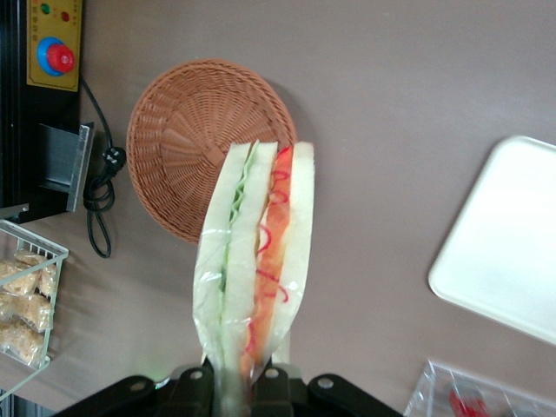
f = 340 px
Operator: Relative to the camera, is the empty basket at (186, 143) nearer than the sandwich at (255, 261)?
Robot: no
Operator: does the camera sit more than 16 inches from pixel (177, 39)
Robot: yes
Operator: What's the depth to pixel (440, 247), in inches? Tell me briefly.
Robot: I'd say 20.6 inches.
Operator: Give me the depth of pixel (487, 339). In inches, please. Tell me briefly.
Robot: Around 21.1 inches.
Operator: how about pixel (221, 146), is it farther than 10 inches from the camera
Robot: yes
